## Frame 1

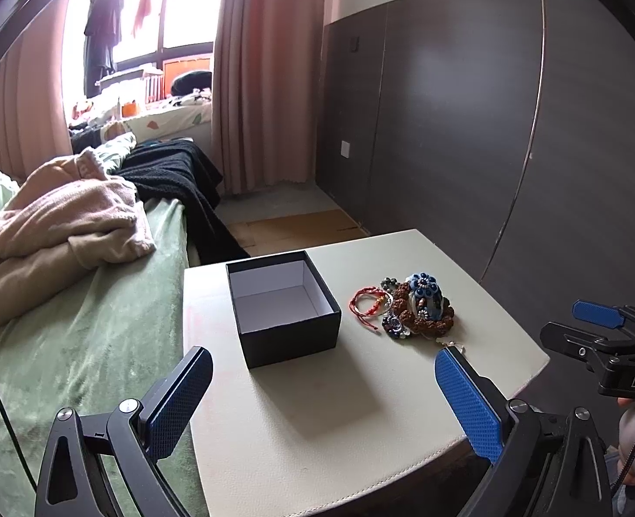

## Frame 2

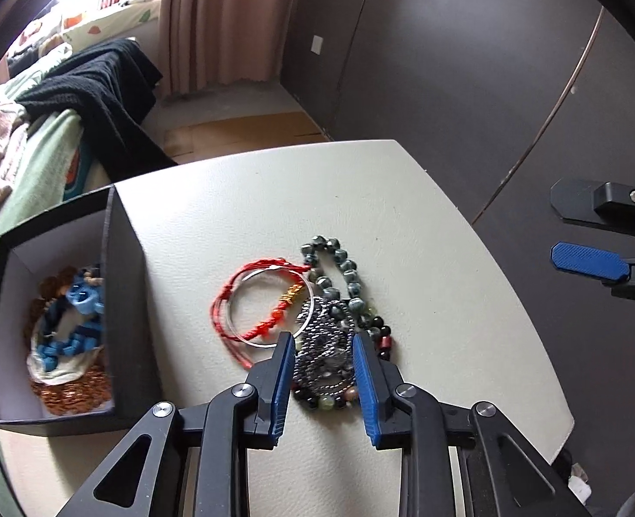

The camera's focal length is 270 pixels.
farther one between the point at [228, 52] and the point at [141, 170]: point at [228, 52]
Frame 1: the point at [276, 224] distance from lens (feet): 4.6
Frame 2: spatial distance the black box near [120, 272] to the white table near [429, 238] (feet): 0.7
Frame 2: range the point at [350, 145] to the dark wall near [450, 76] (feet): 1.6
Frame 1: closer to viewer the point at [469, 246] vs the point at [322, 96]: point at [469, 246]
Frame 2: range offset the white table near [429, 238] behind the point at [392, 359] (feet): 0.2
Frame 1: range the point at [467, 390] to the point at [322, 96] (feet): 5.9
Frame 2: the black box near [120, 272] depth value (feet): 0.3
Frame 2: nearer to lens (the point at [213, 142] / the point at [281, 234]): point at [281, 234]
